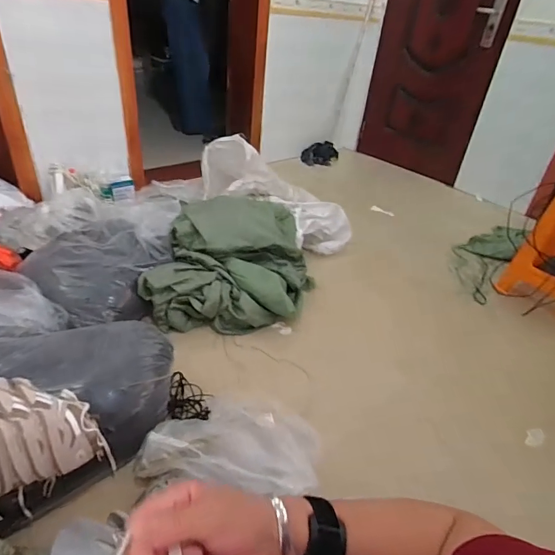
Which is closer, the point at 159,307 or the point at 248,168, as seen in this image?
the point at 159,307

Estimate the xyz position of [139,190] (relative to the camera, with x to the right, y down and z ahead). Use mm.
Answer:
(-738, -468, 2140)

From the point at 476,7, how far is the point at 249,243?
69.31 inches

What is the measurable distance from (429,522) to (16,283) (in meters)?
1.237

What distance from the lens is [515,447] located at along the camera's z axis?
120.9cm

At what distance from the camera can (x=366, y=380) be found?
5.700 ft

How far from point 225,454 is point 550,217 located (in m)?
1.425

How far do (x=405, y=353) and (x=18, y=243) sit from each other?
1603 millimetres

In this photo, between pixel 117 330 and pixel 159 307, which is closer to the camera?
pixel 117 330

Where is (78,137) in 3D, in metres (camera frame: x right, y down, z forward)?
(-0.932, -0.654, 1.867)

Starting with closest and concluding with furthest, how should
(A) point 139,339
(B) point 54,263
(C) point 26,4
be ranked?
(A) point 139,339 < (B) point 54,263 < (C) point 26,4

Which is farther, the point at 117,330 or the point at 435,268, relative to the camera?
the point at 435,268

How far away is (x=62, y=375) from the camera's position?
100.3cm

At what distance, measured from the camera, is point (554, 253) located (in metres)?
1.583

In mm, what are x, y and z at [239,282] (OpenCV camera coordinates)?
(-132, 16, 1388)

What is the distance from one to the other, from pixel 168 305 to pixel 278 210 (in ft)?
1.935

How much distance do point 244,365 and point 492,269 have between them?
127.0 centimetres

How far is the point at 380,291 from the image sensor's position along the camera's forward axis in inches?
64.79

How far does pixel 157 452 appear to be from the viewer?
89.3cm

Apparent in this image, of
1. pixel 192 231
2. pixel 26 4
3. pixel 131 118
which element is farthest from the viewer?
pixel 131 118

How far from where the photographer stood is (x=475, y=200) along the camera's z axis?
2.255 meters

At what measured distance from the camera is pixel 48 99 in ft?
5.870

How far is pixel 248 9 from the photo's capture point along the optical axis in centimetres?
209.8
